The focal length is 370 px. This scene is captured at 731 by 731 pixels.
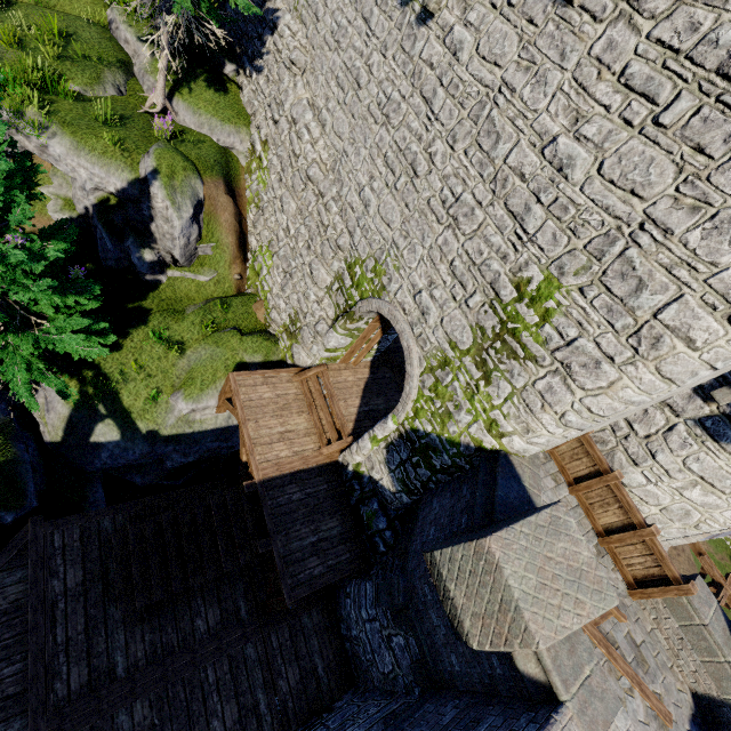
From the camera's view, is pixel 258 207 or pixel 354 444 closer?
pixel 354 444

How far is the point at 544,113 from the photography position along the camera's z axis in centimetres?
575

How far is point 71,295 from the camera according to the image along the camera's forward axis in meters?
8.40

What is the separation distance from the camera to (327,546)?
9.24m

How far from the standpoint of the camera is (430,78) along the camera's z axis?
7527 mm

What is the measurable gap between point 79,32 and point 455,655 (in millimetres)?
20224

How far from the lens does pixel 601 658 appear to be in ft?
21.8

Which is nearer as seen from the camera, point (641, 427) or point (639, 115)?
point (639, 115)

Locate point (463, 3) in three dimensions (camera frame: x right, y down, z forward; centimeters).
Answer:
(182, -672, 680)

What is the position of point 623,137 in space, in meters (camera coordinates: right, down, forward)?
(3.48, -3.08, 4.95)

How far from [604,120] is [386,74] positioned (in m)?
5.60

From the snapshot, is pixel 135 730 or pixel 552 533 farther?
pixel 135 730

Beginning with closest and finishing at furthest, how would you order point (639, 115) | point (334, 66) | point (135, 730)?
point (639, 115) → point (135, 730) → point (334, 66)

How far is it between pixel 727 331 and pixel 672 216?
156 centimetres

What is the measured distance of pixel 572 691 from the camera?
15.9 feet

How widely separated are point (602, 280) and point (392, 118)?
6207mm

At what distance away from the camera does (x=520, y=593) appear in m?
4.66

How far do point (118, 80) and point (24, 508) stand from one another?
13.3 meters

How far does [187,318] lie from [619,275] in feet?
37.7

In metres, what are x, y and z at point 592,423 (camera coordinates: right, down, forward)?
(3.67, 0.93, 5.92)

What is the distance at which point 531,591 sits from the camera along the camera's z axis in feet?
15.4

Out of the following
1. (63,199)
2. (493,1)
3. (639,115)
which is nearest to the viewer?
(639,115)

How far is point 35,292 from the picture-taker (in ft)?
23.1
